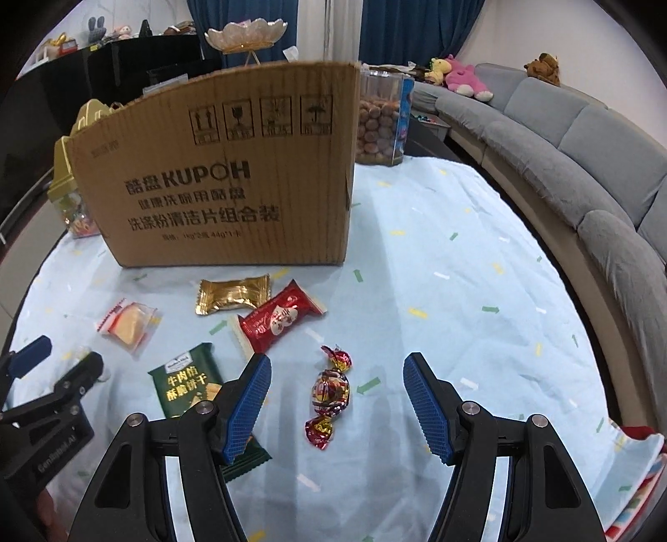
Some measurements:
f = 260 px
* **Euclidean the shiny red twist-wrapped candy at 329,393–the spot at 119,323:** 17.8 cm
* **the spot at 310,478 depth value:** 11.1 cm
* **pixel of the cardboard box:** 234,175
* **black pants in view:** false
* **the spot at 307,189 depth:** 15.2 cm
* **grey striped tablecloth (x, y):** not in view
